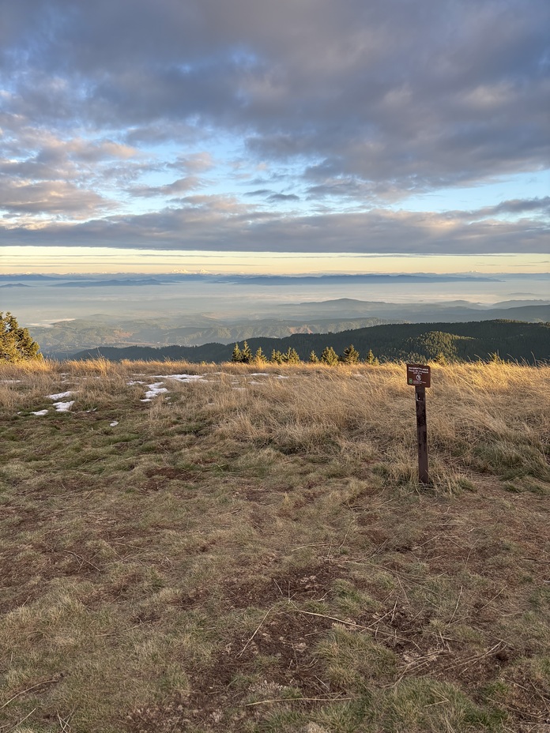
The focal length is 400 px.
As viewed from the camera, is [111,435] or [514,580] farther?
[111,435]

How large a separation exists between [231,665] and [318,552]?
1546 mm

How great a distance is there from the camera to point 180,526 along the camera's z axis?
182 inches

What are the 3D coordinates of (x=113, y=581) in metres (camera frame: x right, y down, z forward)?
(-1.48, 1.97, 3.64)

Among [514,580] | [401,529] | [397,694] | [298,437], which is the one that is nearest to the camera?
[397,694]

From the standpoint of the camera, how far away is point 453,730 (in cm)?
220

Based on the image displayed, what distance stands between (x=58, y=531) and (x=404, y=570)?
3769 millimetres

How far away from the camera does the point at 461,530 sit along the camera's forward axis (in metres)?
4.38

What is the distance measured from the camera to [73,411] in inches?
382

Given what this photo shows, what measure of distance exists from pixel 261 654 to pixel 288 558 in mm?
1176

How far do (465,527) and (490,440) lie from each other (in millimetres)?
2903

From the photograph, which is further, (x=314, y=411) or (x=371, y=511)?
(x=314, y=411)

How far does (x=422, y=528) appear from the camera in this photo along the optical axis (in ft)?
14.7

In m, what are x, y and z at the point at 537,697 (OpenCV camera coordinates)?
(1.60, 2.01, 2.41)

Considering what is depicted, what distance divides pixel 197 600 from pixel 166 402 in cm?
744

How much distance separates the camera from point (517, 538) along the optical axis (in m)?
4.15

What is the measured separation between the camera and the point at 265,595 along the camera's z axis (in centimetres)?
341

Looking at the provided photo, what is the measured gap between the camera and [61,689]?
8.18ft

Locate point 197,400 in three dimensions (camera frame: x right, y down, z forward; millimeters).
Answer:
(-1991, 879, 10156)

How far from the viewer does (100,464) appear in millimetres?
6680

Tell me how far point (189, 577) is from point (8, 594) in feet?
5.10

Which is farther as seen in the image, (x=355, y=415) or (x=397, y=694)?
(x=355, y=415)

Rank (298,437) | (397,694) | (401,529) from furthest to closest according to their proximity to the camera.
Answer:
1. (298,437)
2. (401,529)
3. (397,694)
